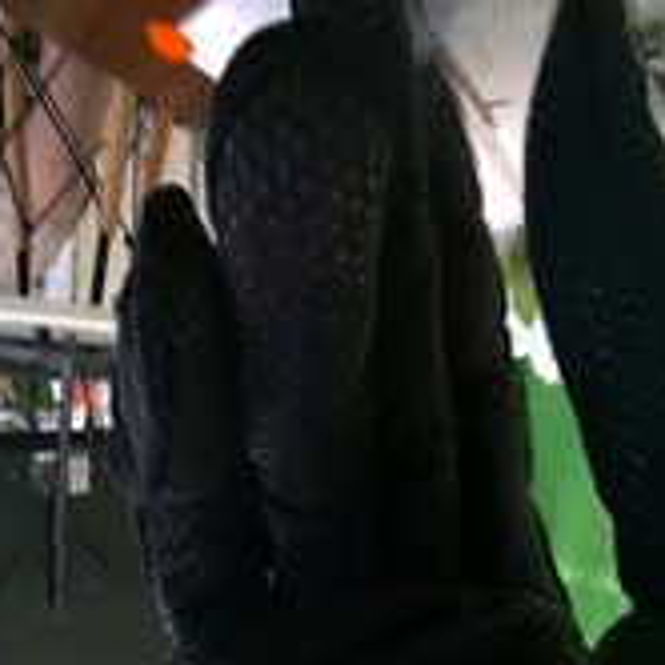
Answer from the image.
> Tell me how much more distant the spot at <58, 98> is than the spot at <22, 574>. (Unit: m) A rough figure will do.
0.21
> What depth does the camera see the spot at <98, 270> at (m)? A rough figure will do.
0.78
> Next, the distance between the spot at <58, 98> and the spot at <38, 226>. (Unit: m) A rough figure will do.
0.19
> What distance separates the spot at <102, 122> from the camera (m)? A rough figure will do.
0.94
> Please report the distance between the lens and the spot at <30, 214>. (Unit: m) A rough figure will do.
0.99
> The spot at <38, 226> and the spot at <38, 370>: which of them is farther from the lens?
spot at <38, 226>
